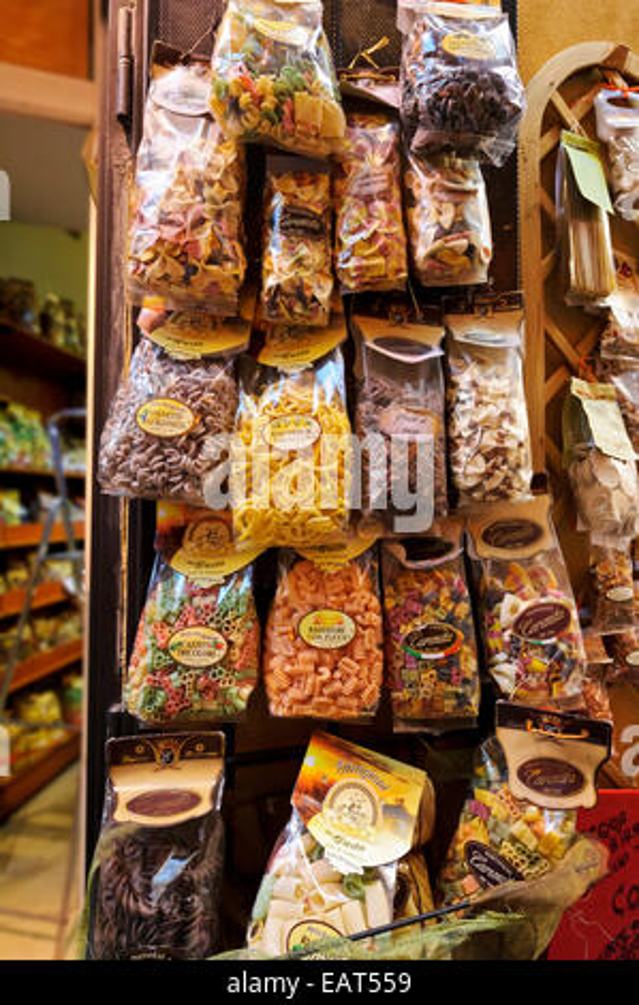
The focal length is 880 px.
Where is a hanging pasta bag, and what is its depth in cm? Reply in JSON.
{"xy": [195, 625], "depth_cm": 98.7}
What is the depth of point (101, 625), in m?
1.189
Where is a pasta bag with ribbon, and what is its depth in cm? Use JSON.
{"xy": [184, 195], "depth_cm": 95.4}
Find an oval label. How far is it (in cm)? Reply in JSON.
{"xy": [550, 777], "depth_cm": 95.0}
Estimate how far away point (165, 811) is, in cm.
92.3
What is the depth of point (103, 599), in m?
1.193
